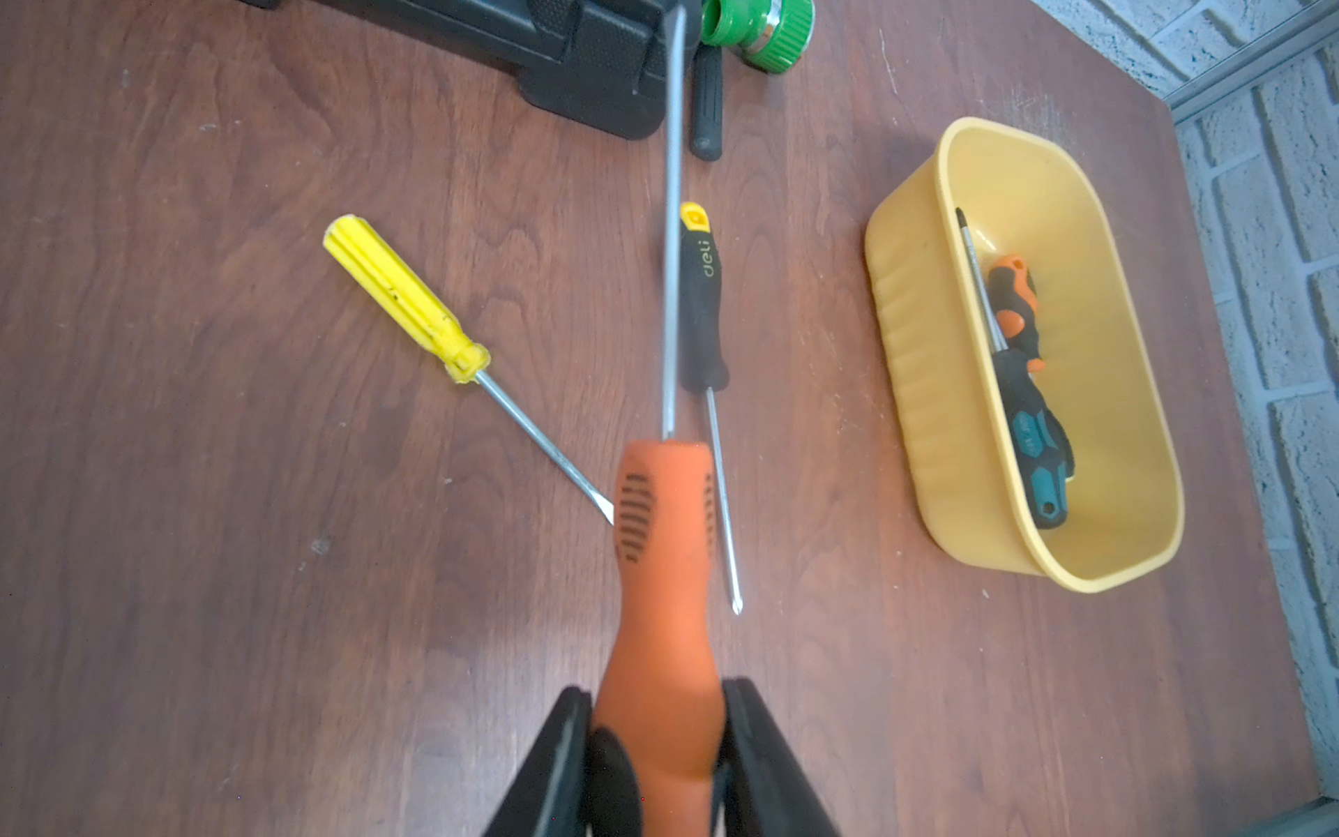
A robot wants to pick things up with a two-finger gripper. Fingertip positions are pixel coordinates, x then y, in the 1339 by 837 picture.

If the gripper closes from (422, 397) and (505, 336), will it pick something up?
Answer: Yes

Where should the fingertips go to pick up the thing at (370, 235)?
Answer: [[430, 398], [501, 336]]

